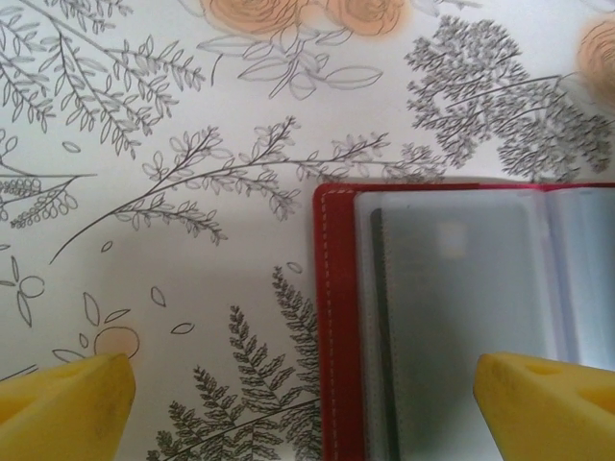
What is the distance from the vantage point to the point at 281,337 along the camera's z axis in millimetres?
118

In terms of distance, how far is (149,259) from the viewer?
0.380 ft

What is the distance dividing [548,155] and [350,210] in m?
0.080

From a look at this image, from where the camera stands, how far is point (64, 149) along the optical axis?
0.384ft

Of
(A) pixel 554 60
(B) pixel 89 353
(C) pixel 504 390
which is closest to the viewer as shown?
(C) pixel 504 390

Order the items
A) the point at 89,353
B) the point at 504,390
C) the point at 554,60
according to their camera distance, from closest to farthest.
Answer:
the point at 504,390 < the point at 89,353 < the point at 554,60

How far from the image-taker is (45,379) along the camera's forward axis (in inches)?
2.79

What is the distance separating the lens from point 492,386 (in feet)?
0.299

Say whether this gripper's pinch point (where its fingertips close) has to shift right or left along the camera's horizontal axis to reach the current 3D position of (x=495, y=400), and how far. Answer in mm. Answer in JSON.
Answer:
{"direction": "right", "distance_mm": 43}

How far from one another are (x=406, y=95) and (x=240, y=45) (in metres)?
0.061

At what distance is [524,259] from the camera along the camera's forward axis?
0.127 m

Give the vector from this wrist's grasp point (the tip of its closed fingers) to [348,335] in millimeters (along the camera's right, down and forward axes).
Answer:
(10, -1, 25)

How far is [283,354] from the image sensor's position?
0.117 m

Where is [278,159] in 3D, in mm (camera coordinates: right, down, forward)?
(-11, -24, 125)

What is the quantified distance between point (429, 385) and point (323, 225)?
6.1 centimetres

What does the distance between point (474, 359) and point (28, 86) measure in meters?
0.168

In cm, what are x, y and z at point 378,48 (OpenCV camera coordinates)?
(2.5, -6.7, 13.6)

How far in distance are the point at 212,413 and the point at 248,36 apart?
0.409 ft

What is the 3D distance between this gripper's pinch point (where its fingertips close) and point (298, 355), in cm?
2.5

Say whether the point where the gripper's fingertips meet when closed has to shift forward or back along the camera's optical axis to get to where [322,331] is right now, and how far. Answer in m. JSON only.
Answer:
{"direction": "forward", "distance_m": 0.025}

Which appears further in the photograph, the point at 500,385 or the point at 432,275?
the point at 432,275

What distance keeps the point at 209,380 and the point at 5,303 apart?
0.064 meters

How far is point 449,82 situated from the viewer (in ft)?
0.451

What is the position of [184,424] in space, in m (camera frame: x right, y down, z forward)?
(-0.038, 0.058, 0.111)

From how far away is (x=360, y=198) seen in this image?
125 mm

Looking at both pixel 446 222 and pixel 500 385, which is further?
pixel 446 222

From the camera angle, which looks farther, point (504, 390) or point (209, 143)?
point (209, 143)
